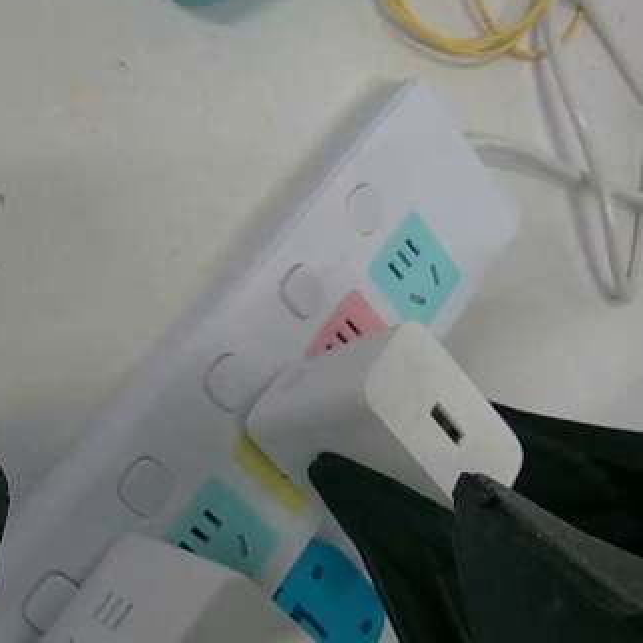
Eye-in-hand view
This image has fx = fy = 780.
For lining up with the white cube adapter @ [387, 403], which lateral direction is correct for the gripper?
right
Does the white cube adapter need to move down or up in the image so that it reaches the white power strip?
up
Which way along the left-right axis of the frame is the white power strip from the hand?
right
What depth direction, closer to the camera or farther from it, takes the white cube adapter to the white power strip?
farther
